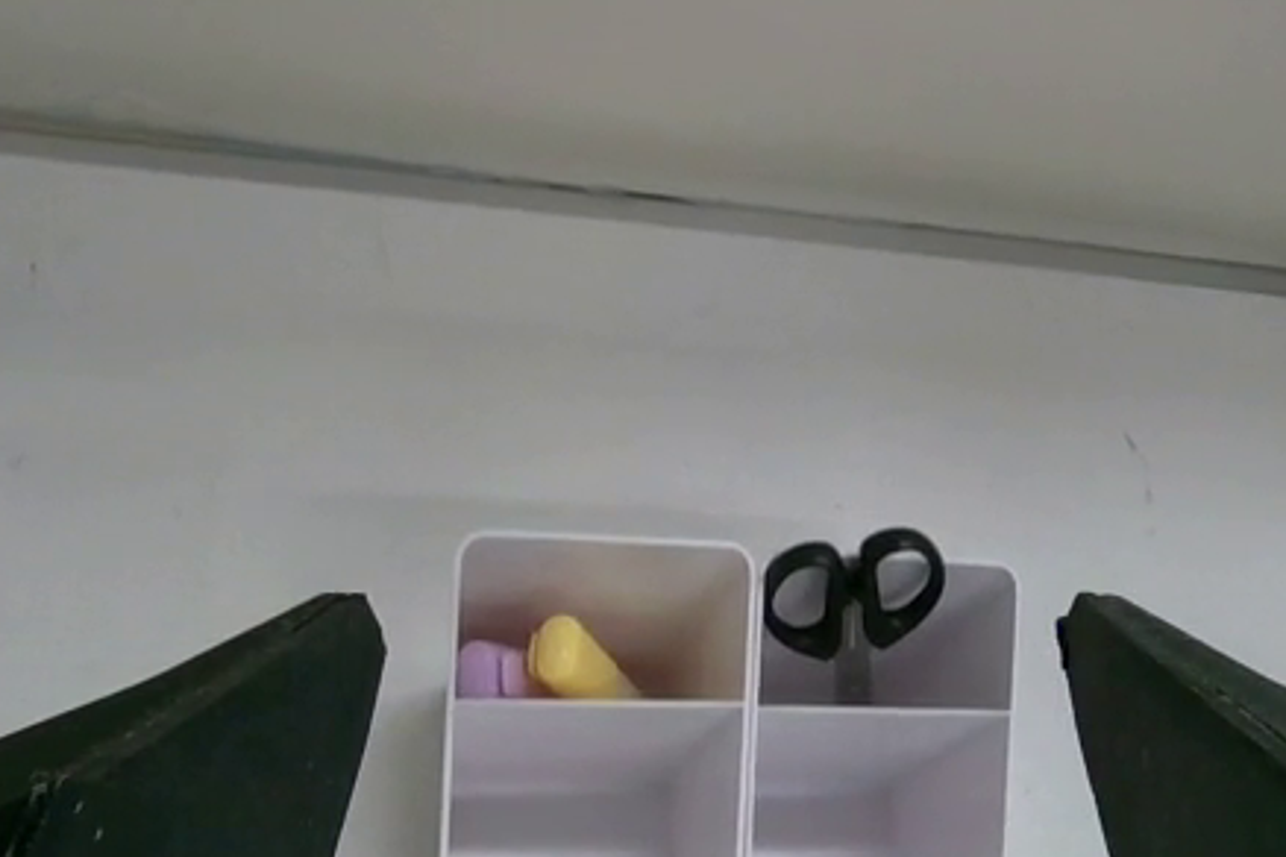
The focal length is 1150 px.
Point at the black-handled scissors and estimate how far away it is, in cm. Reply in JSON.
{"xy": [852, 620], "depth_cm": 40.3}
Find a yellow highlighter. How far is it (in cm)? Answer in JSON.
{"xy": [571, 664], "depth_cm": 36.7}
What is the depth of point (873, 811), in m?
0.481
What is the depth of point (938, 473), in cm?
58.3
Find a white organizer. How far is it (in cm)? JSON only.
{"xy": [735, 849], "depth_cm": 37.0}
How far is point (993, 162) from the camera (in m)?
0.634
